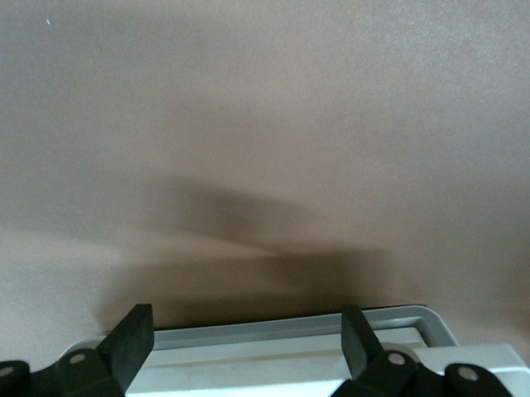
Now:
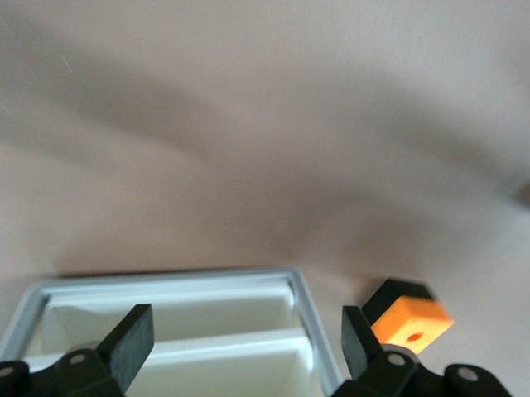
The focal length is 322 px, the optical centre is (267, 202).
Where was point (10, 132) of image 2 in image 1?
[5, 135]
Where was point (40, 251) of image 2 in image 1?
[75, 296]
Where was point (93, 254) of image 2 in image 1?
[136, 298]
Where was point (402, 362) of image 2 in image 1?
on the gripper
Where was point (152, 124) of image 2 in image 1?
[172, 90]
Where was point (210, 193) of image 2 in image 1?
[275, 191]
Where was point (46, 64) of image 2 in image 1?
[20, 23]
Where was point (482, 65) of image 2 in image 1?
out of view
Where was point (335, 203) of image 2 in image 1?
[488, 185]
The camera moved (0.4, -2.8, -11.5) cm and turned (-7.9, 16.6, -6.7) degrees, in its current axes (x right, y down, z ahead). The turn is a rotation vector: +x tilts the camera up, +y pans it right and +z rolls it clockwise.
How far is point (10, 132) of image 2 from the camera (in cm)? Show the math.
Same point in image 1: (5, 135)
Lens distortion: small
Without the rotation = (5, 135) rotated by (7.9, -16.6, 6.7) degrees = (-212, -1)
Shift in x = -212 - 10 = -222 px
Pixels from centre = -212 - 267 = -479 px
Depth = (focal length * move right - pixels from centre * move ahead) / shift = (322 * 0.4 - (-479) * (-11.5)) / (-222) = (128.8 - 5508.5) / (-222) = -5379.7 / (-222) = 24.2 cm
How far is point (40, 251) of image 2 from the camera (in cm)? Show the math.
Same point in image 1: (75, 296)
Lens distortion: small
Without the rotation = (75, 296) rotated by (7.9, -16.6, 6.7) degrees = (-84, 233)
Shift in x = -84 - 40 = -124 px
Pixels from centre = -84 - 267 = -351 px
Depth = (focal length * move right - pixels from centre * move ahead) / shift = (322 * 0.4 - (-351) * (-11.5)) / (-124) = (128.8 - 4036.5) / (-124) = -3907.7 / (-124) = 31.5 cm
